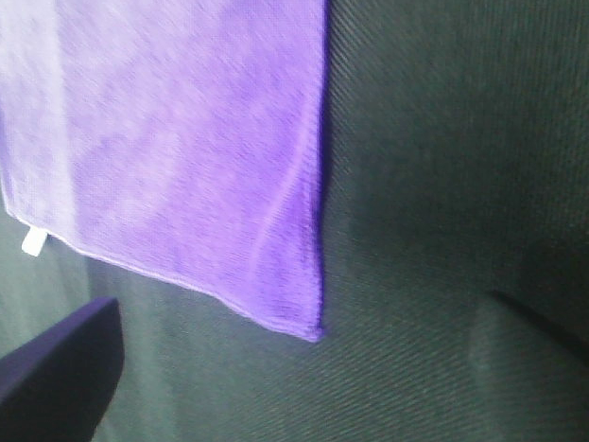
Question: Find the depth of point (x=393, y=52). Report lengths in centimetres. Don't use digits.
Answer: Thirteen centimetres

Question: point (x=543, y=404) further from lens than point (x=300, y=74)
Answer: No

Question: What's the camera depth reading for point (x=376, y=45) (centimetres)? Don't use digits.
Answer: Thirteen centimetres

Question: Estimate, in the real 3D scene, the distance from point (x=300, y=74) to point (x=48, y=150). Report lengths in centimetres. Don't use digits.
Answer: Nineteen centimetres

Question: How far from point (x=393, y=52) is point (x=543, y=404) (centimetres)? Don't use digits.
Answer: Nine centimetres

